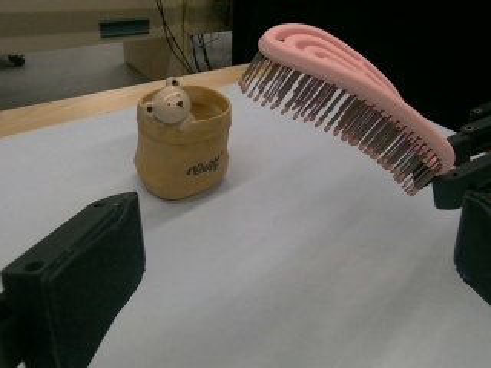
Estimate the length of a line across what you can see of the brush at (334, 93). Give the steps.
Actual size ≈ 11.0 cm
Endpoints: (258, 46), (451, 164)
Size in pixels = sqrt((451 - 258)^2 + (164 - 46)^2) = 226 px
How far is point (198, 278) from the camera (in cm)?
24.3
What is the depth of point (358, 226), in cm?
31.2
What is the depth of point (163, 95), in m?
0.239
